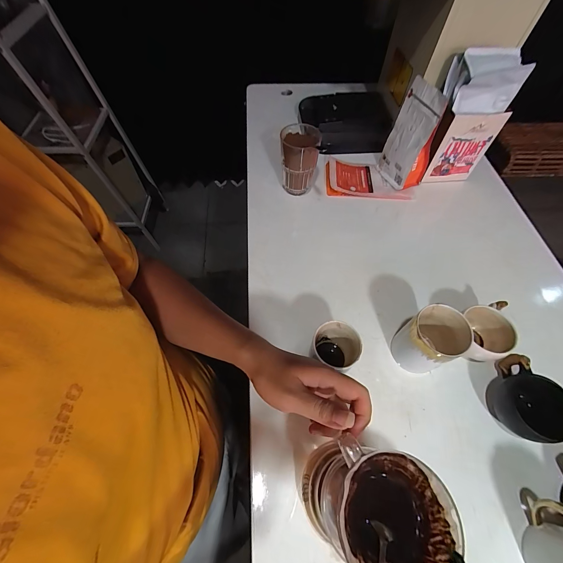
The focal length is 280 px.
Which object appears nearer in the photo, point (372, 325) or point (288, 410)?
point (288, 410)

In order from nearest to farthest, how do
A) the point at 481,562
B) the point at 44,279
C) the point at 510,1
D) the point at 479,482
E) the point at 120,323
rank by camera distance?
the point at 44,279, the point at 120,323, the point at 481,562, the point at 479,482, the point at 510,1

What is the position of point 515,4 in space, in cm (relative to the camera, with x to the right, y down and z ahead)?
(40.6, -48.2, 48.9)

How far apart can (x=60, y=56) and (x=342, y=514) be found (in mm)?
1599

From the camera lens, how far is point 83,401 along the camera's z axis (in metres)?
0.189

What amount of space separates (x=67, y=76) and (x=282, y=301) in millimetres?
1336

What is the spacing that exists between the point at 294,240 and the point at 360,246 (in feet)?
0.422

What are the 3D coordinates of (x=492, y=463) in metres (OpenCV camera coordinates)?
(0.286, 0.247, 0.382)

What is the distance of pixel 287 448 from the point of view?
0.385m

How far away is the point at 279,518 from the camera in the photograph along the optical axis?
35.1 centimetres

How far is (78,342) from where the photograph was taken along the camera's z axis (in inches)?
7.31

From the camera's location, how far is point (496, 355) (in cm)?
39.9

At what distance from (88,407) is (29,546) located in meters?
0.071

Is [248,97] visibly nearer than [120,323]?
No

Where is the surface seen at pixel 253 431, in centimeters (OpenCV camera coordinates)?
(-3.9, 20.8, 39.0)

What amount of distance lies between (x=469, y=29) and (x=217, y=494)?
0.980 metres

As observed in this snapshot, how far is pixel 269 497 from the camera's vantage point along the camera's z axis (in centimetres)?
36.2

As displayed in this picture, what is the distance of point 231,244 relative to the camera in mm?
1725

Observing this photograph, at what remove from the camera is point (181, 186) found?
6.546 ft

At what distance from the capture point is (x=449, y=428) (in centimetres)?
40.1

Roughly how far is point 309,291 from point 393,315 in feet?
0.490

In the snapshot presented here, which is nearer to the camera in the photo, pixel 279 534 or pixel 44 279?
pixel 44 279

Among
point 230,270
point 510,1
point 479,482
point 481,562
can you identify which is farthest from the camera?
point 230,270
